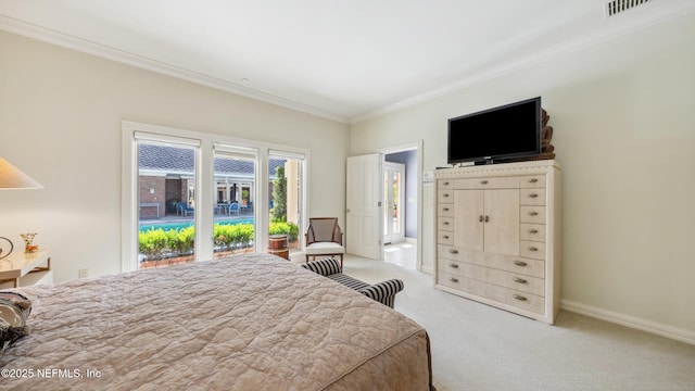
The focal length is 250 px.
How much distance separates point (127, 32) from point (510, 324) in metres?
4.83

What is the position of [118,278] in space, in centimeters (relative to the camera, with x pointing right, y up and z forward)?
(-156, -57, 171)

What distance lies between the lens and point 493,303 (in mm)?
2756

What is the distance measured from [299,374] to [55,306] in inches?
55.5

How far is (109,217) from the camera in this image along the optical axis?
295 cm

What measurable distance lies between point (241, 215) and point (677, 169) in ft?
16.4

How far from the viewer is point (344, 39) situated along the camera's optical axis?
106 inches

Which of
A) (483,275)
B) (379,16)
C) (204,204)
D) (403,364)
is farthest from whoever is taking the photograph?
(204,204)

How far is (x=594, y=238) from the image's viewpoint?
259 cm

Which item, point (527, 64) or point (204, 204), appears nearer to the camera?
point (527, 64)

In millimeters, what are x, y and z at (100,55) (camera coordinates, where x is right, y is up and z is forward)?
(-2832, 1600, 2869)

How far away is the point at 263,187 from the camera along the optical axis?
4.18 m

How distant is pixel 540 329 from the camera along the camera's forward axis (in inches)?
90.9

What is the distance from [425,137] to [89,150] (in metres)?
4.39

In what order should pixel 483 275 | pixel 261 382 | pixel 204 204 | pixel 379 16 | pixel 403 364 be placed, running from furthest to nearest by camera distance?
1. pixel 204 204
2. pixel 483 275
3. pixel 379 16
4. pixel 403 364
5. pixel 261 382

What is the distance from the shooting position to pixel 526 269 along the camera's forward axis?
2.54m

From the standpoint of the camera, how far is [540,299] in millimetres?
2439

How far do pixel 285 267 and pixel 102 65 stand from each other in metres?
3.26

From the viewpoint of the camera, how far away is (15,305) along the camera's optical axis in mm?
1059

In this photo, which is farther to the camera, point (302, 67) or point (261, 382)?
point (302, 67)

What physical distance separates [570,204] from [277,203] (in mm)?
4047

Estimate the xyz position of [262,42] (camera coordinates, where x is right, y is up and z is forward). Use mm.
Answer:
(-941, 1684, 2762)

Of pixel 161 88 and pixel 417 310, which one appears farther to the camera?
pixel 161 88
